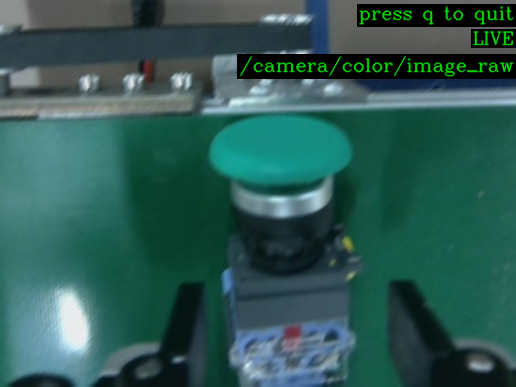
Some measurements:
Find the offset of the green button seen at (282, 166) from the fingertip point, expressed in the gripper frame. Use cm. left by 0.4 centimeters, up by 4.5 centimeters, back by 0.8 centimeters
